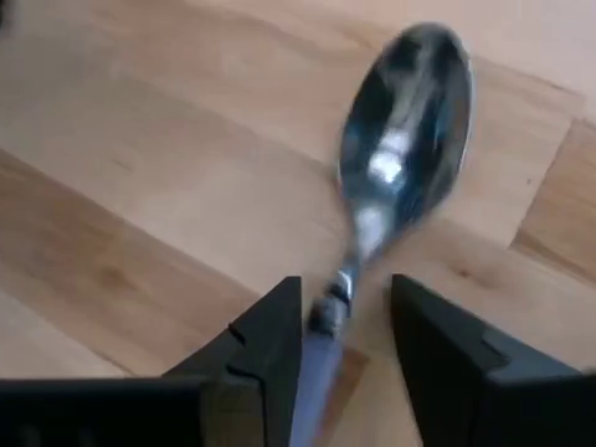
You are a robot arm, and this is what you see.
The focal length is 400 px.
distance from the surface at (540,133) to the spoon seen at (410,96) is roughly four centimetres
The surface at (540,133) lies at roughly eleven centimetres from the camera.
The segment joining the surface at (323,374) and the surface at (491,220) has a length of six centimetres.
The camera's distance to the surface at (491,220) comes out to eleven centimetres.
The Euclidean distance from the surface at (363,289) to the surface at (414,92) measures six centimetres.
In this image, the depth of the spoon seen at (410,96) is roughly ten centimetres.
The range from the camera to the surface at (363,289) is twelve centimetres.
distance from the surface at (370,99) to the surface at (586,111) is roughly six centimetres
